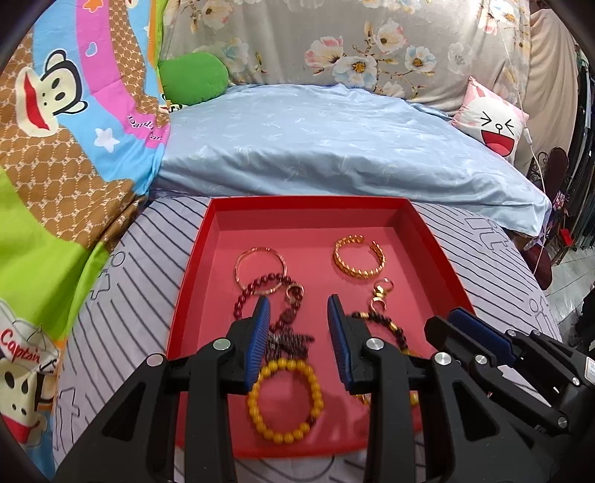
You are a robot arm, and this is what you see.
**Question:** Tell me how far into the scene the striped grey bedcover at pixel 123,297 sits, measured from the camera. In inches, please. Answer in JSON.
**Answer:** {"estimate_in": 7.7}

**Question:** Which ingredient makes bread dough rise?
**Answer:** Yeast

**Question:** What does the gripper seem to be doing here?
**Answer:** It seems to be reaching toward the jewellery to pick up or sort a piece.

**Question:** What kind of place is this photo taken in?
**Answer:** It looks like a bedroom, with things laid out on a bed.

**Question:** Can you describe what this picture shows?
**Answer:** A black gripper with blue fingertips is held over a red tray of bracelets and bangles, with colourful bedding and a smiling cartoon cushion around it.

